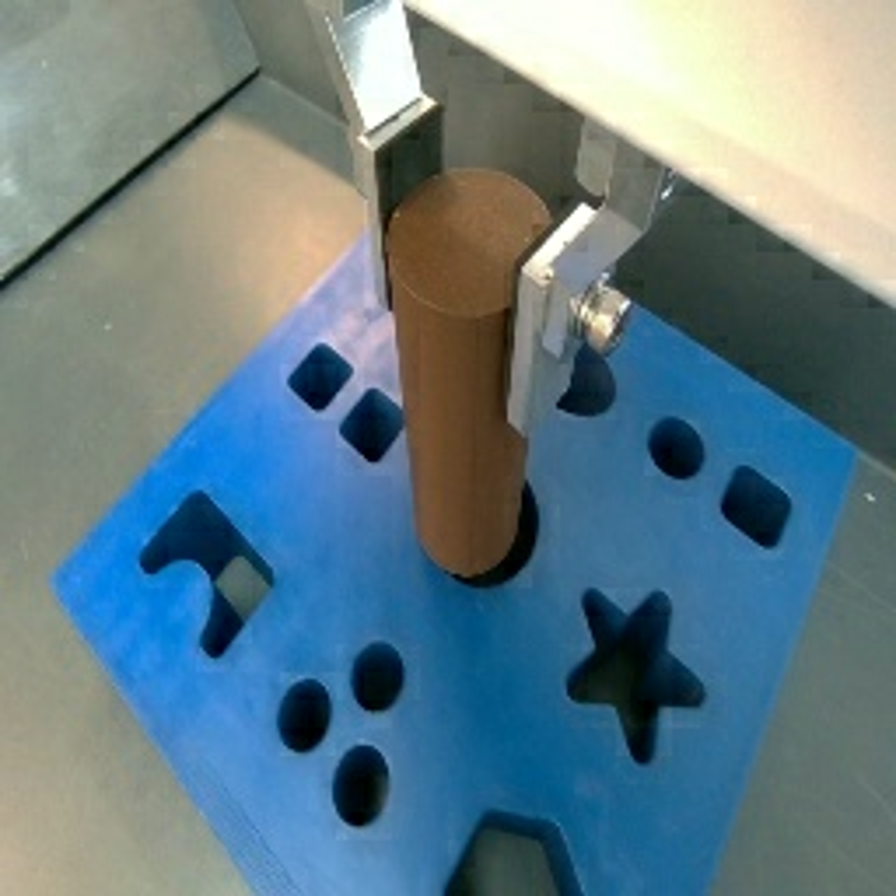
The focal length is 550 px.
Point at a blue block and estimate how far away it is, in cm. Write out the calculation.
Location: (355, 726)
Edge pixels: (132, 490), (769, 713)
Apparent size = sqrt((769 - 132)^2 + (713 - 490)^2) = 675 px
True size: about 24.4 cm
Distance from the camera = focal length * true size / apparent size = 550 * 24.4 / 675 = 19.9 cm
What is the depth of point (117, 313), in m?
0.331
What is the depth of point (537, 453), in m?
0.222
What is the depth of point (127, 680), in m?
0.191
